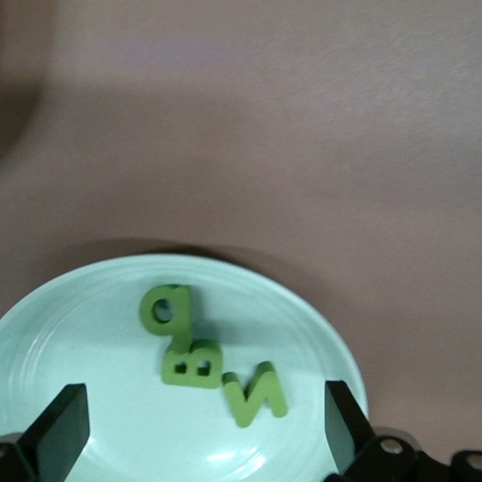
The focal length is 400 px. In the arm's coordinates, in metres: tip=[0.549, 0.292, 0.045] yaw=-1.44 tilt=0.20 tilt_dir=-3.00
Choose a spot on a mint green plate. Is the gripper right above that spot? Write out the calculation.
Mint green plate: pixel (161, 436)
Going straight down, the gripper lands at: (211, 330)
Offset right in the image ≈ -0.031 m
Offset up in the image ≈ -0.069 m
Image right, in the arm's axes = (cos(yaw), sin(yaw)) = (cos(-1.44), sin(-1.44)) = (0.130, -0.991)
Image up, in the arm's axes = (-sin(yaw), cos(yaw)) = (0.991, 0.130)
Move = offset right × image right + offset up × image up = -0.031 × (0.130, -0.991) + (-0.069) × (0.991, 0.130) = (-0.072, 0.022) m
Goal = tip + move = (0.549, 0.292) + (-0.072, 0.022) = (0.477, 0.314) m
Distance to move = √((-0.072)² + 0.022²) = 0.075 m
Lined up (within 0.02 m)? 0.075 ≥ 0.02, so no
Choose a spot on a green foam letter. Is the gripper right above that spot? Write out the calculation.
Green foam letter: pixel (197, 369)
Going straight down, the gripper lands at: (211, 330)
Offset right in the image ≈ -0.007 m
Offset up in the image ≈ -0.018 m
Image right, in the arm's axes = (cos(yaw), sin(yaw)) = (cos(-1.44), sin(-1.44)) = (0.130, -0.991)
Image up, in the arm's axes = (-sin(yaw), cos(yaw)) = (0.991, 0.130)
Move = offset right × image right + offset up × image up = -0.007 × (0.130, -0.991) + (-0.018) × (0.991, 0.130) = (-0.019, 0.005) m
Goal = tip + move = (0.549, 0.292) + (-0.019, 0.005) = (0.530, 0.297) m
Distance to move = √((-0.019)² + 0.005²) = 0.01965 m
Lined up (within 0.02 m)? 0.01965 < 0.02, so yes
